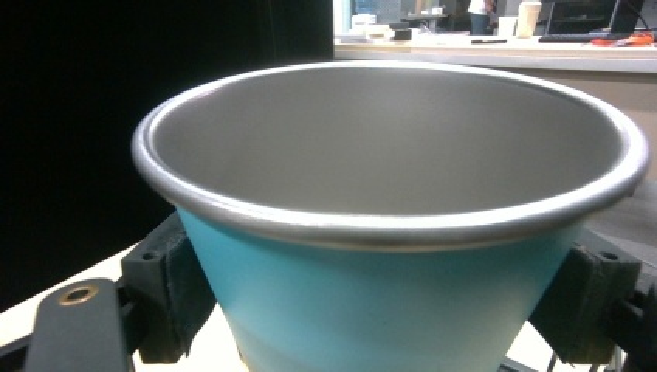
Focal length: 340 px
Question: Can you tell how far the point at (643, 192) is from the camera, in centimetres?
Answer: 167.7

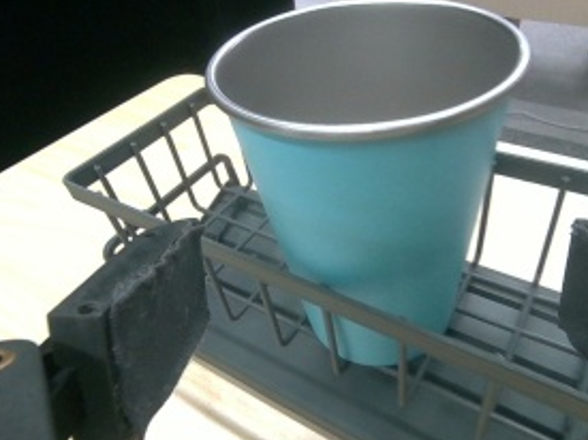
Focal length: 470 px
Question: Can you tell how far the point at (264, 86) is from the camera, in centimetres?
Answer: 15.5

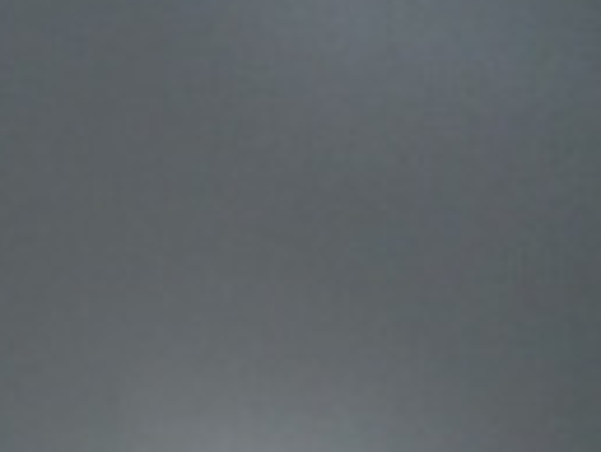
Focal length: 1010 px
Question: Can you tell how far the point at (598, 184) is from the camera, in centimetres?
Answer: 8.5

